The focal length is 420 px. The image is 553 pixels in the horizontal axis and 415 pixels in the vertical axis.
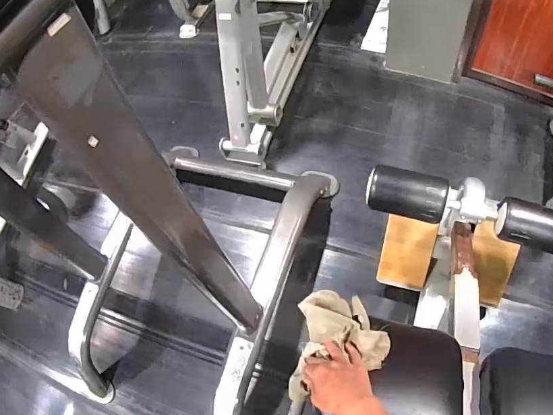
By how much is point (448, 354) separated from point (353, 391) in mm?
246

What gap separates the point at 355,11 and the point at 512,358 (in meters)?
1.893

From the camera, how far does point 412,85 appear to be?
1747 mm

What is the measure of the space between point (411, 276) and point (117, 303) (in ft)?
3.863

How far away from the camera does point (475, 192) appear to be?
100.7 cm

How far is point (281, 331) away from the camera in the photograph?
1.405m

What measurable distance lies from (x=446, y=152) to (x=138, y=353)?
57.49 inches

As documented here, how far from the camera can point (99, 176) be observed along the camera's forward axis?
18.19 inches

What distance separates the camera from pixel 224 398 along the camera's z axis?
1127 mm

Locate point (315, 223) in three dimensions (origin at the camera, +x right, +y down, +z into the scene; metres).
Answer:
(0.140, 0.056, 1.500)

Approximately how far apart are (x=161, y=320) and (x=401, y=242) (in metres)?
0.957

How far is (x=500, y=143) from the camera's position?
1512 millimetres

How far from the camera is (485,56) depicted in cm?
153.3

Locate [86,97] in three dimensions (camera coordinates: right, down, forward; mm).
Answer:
(-200, -122, 392)

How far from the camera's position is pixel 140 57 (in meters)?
2.232

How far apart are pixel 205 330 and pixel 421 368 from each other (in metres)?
1.024

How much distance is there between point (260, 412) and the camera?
1.356 metres

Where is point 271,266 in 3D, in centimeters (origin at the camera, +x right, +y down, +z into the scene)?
(-1.8, 18.8, 131.6)
